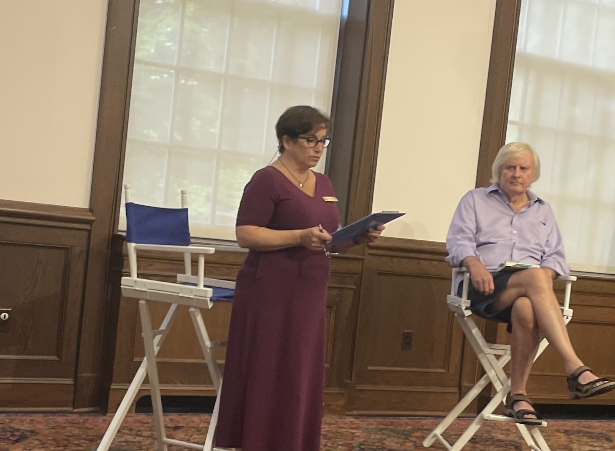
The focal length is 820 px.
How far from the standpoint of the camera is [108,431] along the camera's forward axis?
2931 millimetres

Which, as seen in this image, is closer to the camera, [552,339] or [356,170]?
[552,339]

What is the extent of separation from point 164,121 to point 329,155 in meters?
0.96

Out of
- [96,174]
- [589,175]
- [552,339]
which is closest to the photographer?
[552,339]

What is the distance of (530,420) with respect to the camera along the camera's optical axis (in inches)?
124

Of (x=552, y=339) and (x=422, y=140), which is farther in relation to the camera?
(x=422, y=140)

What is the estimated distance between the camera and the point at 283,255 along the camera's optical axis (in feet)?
8.78

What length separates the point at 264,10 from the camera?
442cm

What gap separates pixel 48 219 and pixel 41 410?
0.87 meters

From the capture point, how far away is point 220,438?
270cm

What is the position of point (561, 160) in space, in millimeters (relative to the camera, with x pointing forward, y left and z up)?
(5264, -1648, 420)

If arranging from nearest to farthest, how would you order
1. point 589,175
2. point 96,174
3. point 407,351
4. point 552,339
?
point 552,339 < point 96,174 < point 407,351 < point 589,175

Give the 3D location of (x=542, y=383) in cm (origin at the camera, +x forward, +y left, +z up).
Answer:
(484, -140, -94)

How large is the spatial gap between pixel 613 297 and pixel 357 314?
1.73 m

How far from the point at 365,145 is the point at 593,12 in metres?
2.07

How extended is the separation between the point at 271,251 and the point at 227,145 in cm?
181

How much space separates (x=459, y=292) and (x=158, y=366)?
1487 millimetres

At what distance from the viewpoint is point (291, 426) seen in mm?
2643

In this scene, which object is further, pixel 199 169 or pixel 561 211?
pixel 561 211

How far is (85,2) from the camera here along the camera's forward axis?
3772 mm

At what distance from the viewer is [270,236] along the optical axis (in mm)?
2628

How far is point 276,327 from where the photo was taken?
8.70ft

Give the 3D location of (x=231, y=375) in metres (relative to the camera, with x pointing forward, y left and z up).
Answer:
(2.72, 0.25, -0.50)
